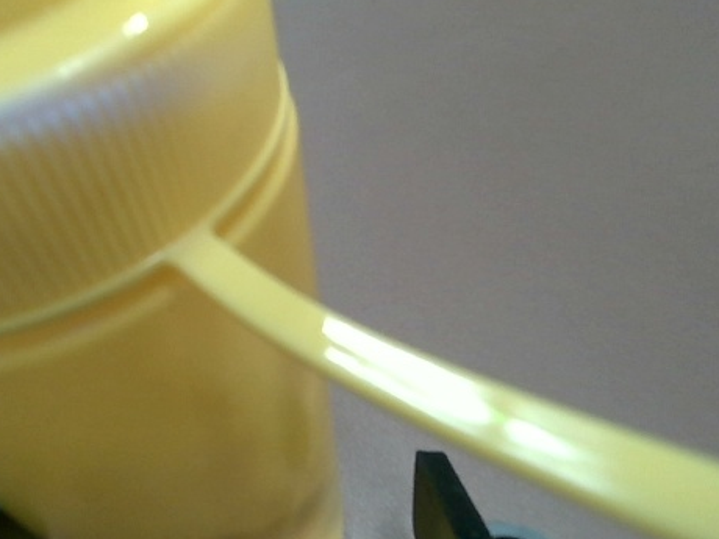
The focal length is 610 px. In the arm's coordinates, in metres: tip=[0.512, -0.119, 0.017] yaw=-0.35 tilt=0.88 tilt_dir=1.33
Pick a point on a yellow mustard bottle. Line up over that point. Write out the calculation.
Yellow mustard bottle: at (33, 89)
Spot straight below the gripper: (242, 464)
Offset right in the image ≈ 0.000 m
Offset up in the image ≈ -0.015 m (as if seen from straight overhead; perspective puts the point's pixel above the landing spot)
Image right, in the arm's axes = (cos(yaw), sin(yaw)) = (cos(-0.35), sin(-0.35)) = (0.939, -0.343)
Image up, in the arm's axes = (-sin(yaw), cos(yaw)) = (0.343, 0.939)
Move = offset right × image right + offset up × image up = 0.000 × (0.939, -0.343) + (-0.015) × (0.343, 0.939) = (-0.005, -0.014) m
Goal = tip + move = (0.512, -0.119) + (-0.005, -0.014) = (0.507, -0.133) m
Distance to move = √((-0.005)² + (-0.014)²) = 0.015 m
Lined up before the move (within 0.02 m)? 0.015 < 0.02, so yes
